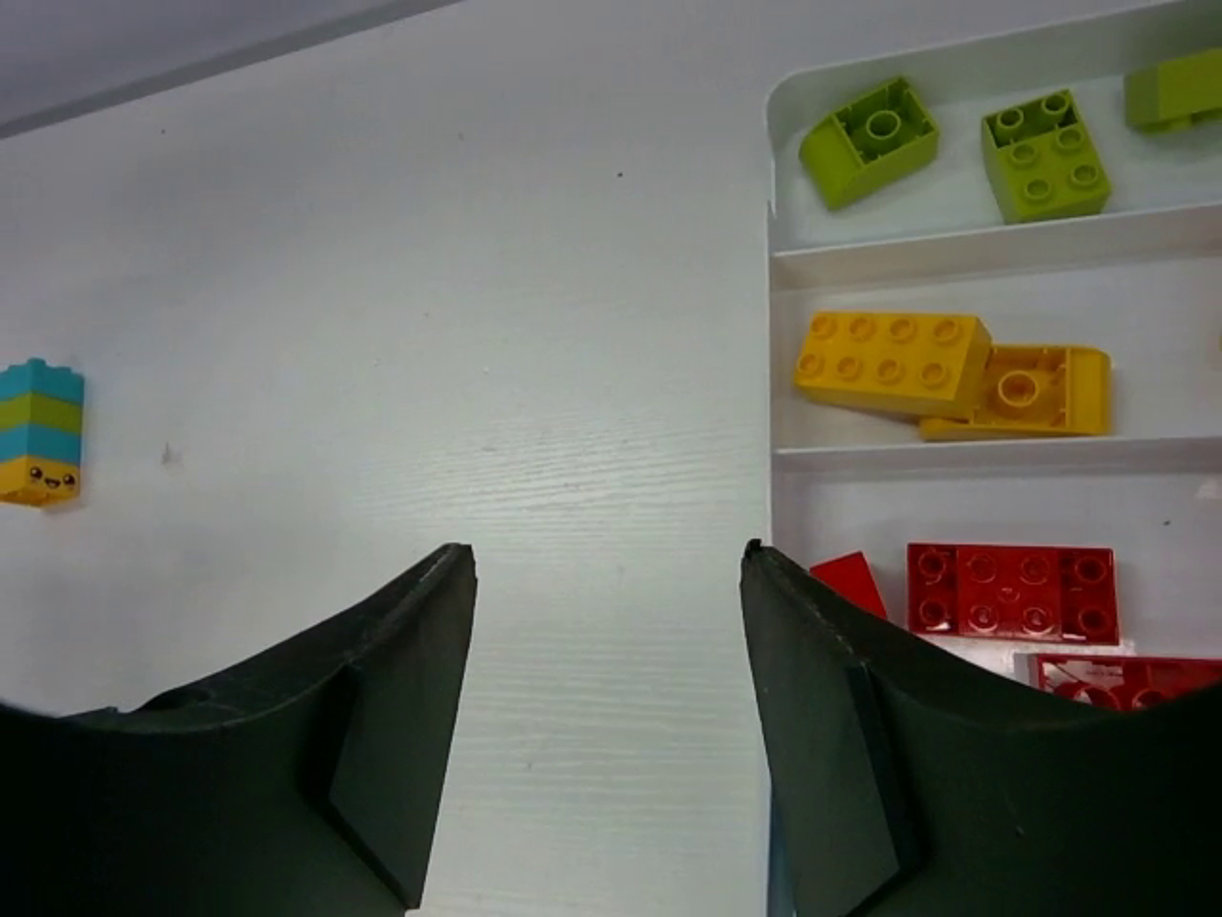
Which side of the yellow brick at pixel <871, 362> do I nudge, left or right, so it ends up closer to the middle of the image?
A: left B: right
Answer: B: right
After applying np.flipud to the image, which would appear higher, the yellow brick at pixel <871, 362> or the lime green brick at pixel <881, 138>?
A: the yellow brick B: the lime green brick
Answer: A: the yellow brick
